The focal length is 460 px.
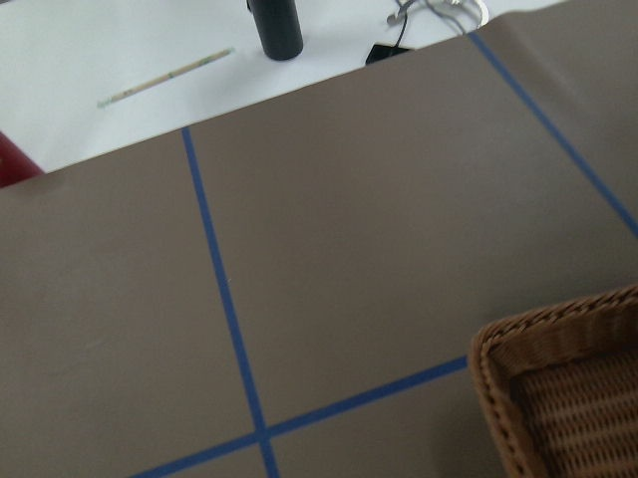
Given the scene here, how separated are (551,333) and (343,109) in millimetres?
376

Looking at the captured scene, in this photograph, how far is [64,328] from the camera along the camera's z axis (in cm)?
49.2

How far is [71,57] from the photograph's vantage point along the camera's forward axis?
0.916 metres

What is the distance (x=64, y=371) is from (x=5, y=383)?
0.206ft

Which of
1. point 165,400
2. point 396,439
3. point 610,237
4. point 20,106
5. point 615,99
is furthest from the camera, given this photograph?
point 20,106

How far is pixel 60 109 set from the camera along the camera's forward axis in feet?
2.743

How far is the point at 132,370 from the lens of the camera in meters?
0.457

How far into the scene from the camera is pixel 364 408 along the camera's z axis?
1.348ft

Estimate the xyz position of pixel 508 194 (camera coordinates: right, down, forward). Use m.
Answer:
(0.209, -0.051, 0.508)

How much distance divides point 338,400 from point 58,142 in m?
0.670

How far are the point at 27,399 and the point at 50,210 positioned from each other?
239mm

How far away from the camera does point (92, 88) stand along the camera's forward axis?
856 millimetres

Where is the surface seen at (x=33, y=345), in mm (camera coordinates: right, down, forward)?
(-301, 110, 486)

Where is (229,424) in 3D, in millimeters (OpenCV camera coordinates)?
(-81, 167, 419)

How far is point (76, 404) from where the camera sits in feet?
1.464

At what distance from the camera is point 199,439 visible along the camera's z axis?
1.362ft

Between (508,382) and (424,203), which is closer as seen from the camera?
(508,382)

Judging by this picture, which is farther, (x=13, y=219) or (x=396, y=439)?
(x=13, y=219)

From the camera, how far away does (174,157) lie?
603 millimetres

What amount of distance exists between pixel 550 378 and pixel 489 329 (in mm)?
76

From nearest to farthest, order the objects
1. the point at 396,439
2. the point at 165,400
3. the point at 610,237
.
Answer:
1. the point at 396,439
2. the point at 165,400
3. the point at 610,237

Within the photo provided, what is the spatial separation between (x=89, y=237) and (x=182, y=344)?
0.641 feet

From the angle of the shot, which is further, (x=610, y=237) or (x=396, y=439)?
(x=610, y=237)
